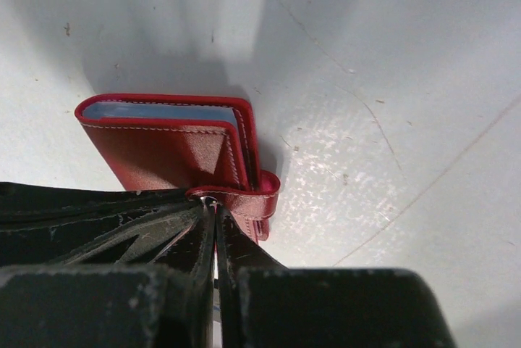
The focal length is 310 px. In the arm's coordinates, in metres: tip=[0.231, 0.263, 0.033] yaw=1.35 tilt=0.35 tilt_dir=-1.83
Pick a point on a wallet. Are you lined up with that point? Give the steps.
Wallet: pixel (174, 141)
Spot straight below the gripper: (229, 180)
Error right in the picture ≈ -0.018 m
Error up in the picture ≈ 0.037 m
Picture right, in the arm's axes = (cos(yaw), sin(yaw)) = (cos(1.35), sin(1.35)) = (0.219, 0.976)
Picture up, in the arm's axes = (-sin(yaw), cos(yaw)) = (-0.976, 0.219)
Move = error right × picture right + error up × picture up = -0.018 × (0.219, 0.976) + 0.037 × (-0.976, 0.219) = (-0.040, -0.009) m
New position = tip + move = (0.231, 0.263) + (-0.040, -0.009) = (0.191, 0.254) m
Distance to move = √((-0.040)² + (-0.009)²) = 0.041 m
Lined up (within 0.02 m)? 0.041 ≥ 0.02, so no
